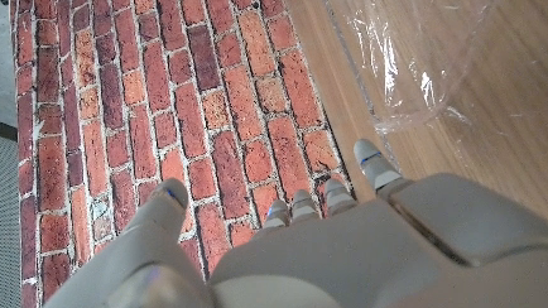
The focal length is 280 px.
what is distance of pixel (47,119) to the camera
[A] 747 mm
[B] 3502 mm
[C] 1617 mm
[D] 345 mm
[A]
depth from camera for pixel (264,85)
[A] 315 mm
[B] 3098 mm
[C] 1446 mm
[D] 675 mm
[D]
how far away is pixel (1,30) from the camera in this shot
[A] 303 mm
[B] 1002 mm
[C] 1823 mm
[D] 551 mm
[B]
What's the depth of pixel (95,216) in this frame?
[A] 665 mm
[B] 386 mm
[A]
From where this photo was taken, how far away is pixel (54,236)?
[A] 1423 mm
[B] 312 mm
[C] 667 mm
[C]
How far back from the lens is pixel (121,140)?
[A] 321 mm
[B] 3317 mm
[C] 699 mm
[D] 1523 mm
[C]
